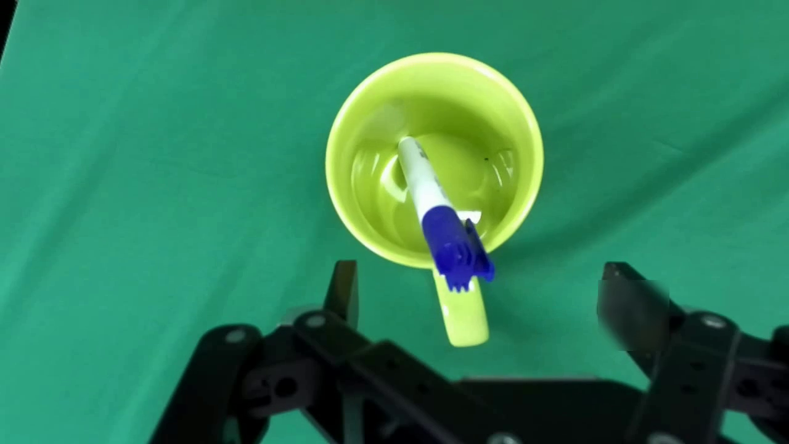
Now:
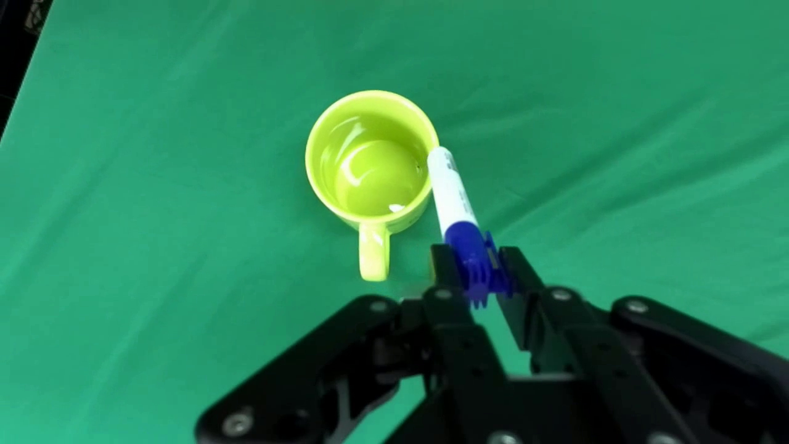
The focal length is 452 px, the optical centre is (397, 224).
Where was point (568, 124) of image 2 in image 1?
[741, 38]
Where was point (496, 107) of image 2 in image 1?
[630, 25]
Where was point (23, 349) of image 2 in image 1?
[20, 399]
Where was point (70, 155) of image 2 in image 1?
[64, 143]
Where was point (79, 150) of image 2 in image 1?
[75, 137]
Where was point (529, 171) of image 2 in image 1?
[690, 110]
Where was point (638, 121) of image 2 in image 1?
out of view
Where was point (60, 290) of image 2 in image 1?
[62, 320]
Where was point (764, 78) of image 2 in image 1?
out of view
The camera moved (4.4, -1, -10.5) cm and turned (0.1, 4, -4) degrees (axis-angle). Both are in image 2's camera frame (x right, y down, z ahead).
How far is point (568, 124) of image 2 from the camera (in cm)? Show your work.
Same point in image 1: (741, 38)
Lens distortion: small
With the camera's turn undone = (741, 38) rotated by (-0.1, -4, 4) degrees = (705, 70)
Disparity in x = 705 - 568 = 137 px
Pixels from centre = 705 - 397 = 308 px
Depth = (focal length × move right - pixels from centre × move ahead) / disparity = (452 × 4.4 - 308 × (-10.5)) / 137 = (1988.8 - (-3234)) / 137 = 5222.8 / 137 = 38.1 cm
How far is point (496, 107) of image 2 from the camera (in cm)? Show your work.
Same point in image 1: (630, 25)
Lens distortion: small
With the camera's turn undone = (630, 25) rotated by (-0.1, -4, 4) degrees = (604, 48)
Disparity in x = 604 - 496 = 108 px
Pixels from centre = 604 - 397 = 207 px
Depth = (focal length × move right - pixels from centre × move ahead) / disparity = (452 × 4.4 - 207 × (-10.5)) / 108 = (1988.8 - (-2173.5)) / 108 = 4162.3 / 108 = 38.5 cm
